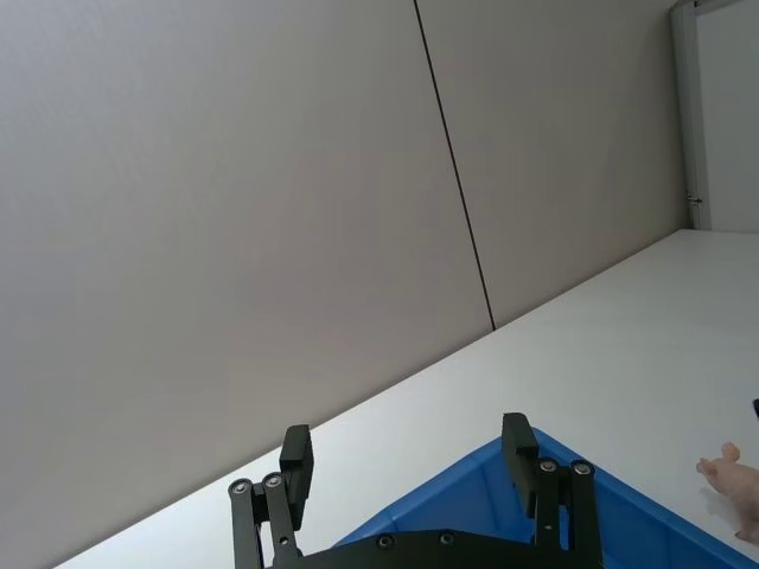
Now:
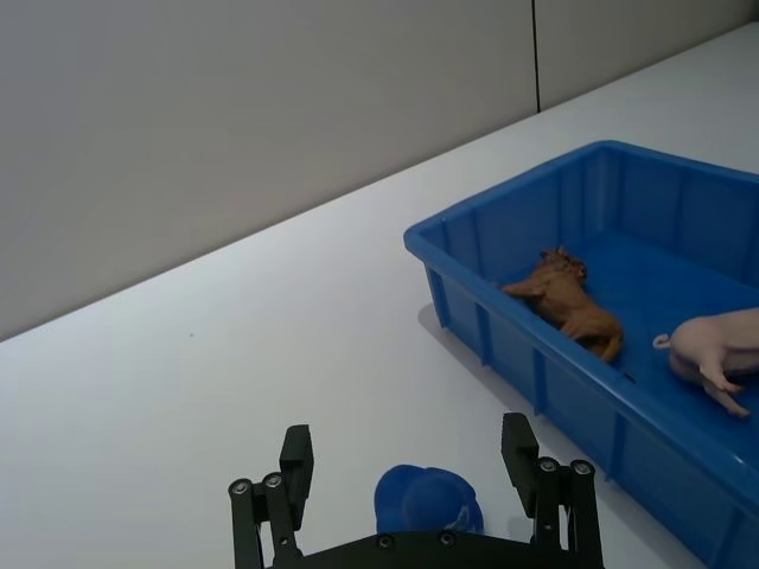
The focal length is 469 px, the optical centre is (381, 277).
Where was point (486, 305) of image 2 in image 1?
out of view
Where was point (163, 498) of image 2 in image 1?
out of view
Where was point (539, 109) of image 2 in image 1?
[493, 326]
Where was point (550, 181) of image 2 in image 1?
[468, 481]
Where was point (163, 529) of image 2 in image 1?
out of view
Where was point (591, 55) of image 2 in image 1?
[532, 275]
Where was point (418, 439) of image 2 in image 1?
out of view
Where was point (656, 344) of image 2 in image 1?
out of view
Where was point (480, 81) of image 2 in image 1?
[428, 313]
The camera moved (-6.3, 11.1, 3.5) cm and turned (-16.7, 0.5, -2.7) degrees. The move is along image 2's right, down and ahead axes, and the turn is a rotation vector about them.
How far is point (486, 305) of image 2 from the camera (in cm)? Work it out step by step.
In image 1: out of view, so can't triangulate
Estimated depth: about 21.9 cm
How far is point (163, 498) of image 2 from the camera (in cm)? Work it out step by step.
In image 1: out of view, so can't triangulate
Estimated depth: about 25.6 cm
